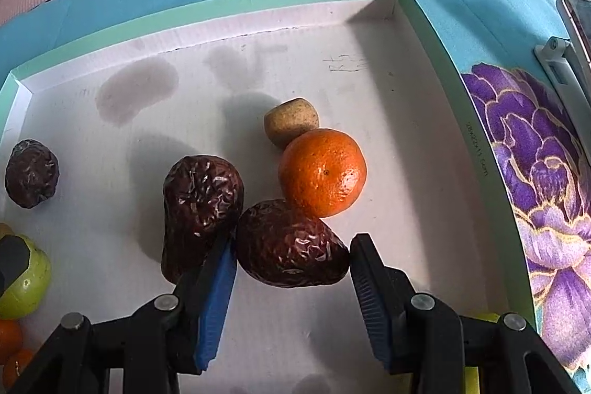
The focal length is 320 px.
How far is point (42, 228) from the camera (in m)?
0.146
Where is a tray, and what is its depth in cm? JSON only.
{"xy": [433, 35], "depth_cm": 15.2}
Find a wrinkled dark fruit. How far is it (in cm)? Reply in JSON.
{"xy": [291, 244], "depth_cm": 10.7}
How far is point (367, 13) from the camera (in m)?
0.188
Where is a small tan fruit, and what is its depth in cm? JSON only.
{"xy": [291, 121], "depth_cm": 14.0}
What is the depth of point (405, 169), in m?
0.149
